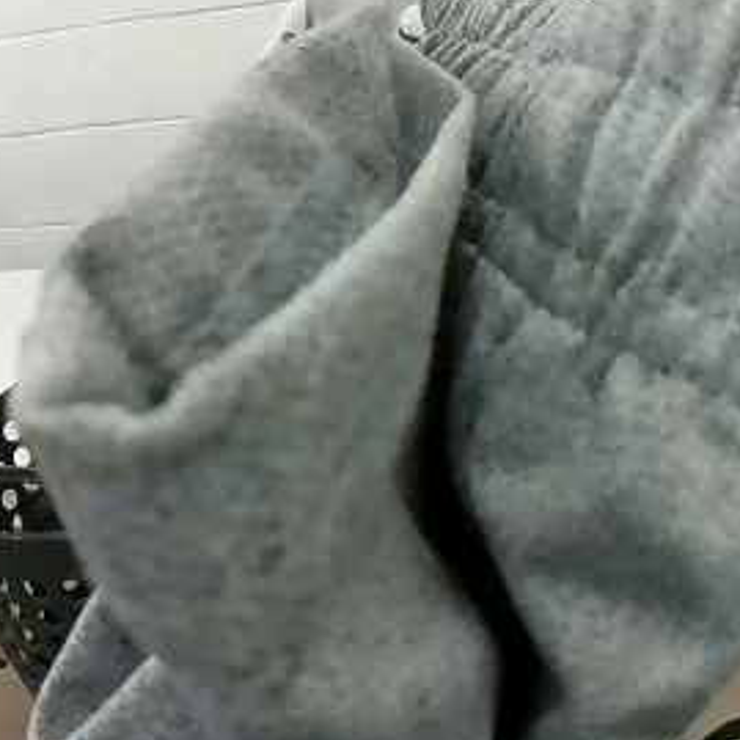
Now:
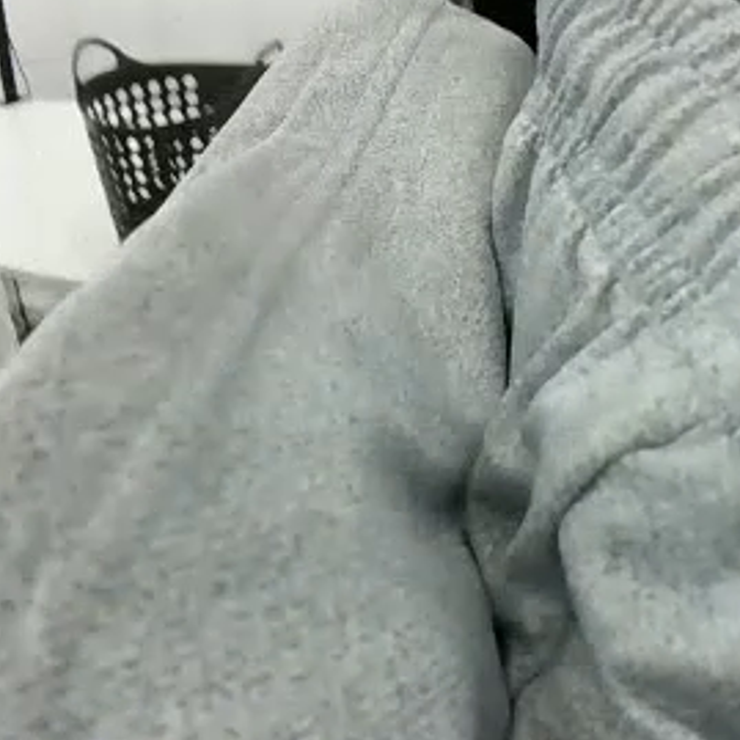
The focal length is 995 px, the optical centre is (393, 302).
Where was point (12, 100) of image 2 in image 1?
out of view
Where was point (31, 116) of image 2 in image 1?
out of view
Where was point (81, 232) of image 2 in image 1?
out of view
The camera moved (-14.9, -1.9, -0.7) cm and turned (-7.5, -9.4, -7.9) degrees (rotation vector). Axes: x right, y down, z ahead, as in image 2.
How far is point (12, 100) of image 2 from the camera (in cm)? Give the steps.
In image 1: out of view, so can't triangulate
Estimated depth ≈ 174.3 cm
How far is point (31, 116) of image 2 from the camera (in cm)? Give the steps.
In image 1: out of view, so can't triangulate
Estimated depth ≈ 165.6 cm
